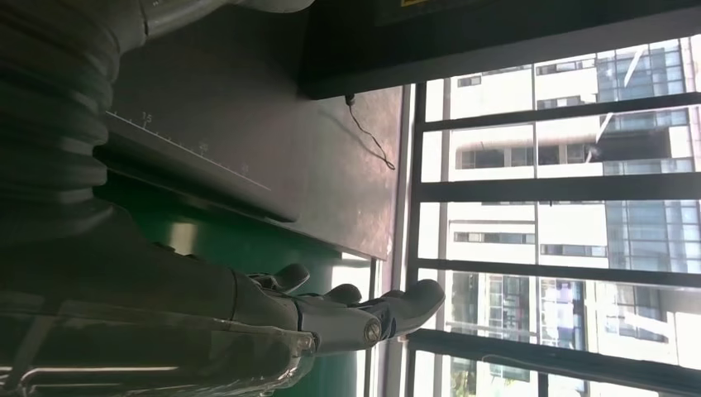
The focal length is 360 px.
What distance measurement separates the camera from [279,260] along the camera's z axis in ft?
1.53

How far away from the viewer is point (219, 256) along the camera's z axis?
0.38 meters
